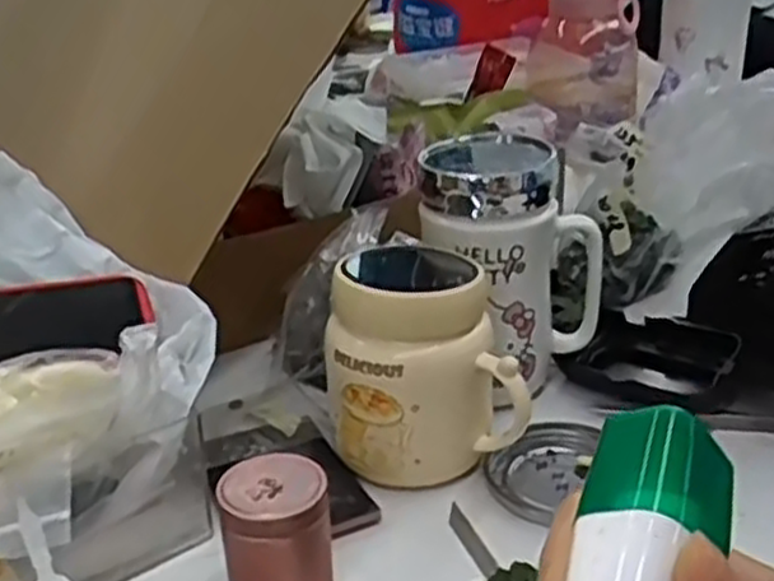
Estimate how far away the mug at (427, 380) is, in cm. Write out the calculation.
Opposite edges: (424, 244), (424, 489)
True size ≈ 12.7 cm
Size in pixels = 489 - 244 = 245 px
Focal length ≈ 950 px
Depth = focal length × true size / size in pixels = 950 × 12.7 / 245 = 49.2 cm
